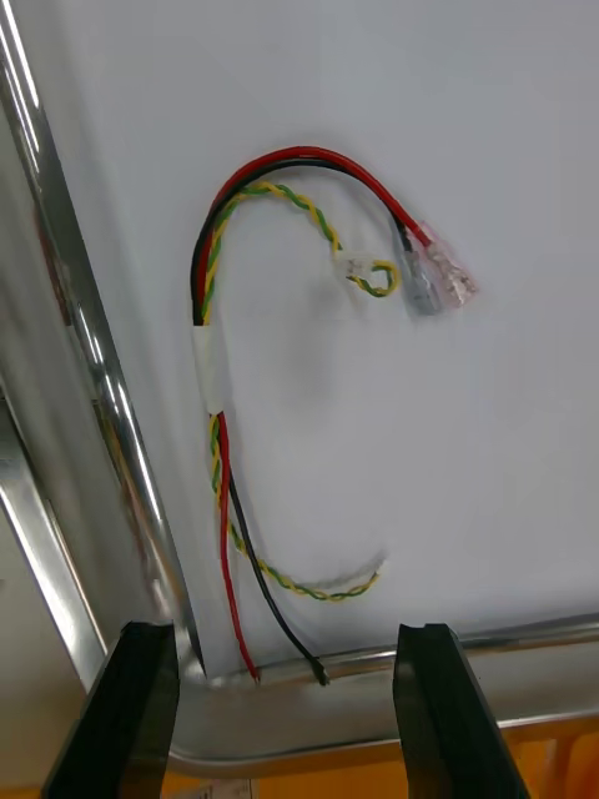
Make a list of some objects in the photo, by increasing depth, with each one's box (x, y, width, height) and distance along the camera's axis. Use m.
wire harness: [191, 147, 286, 538]; 0.125 m
metal tray: [0, 4, 599, 771]; 0.125 m

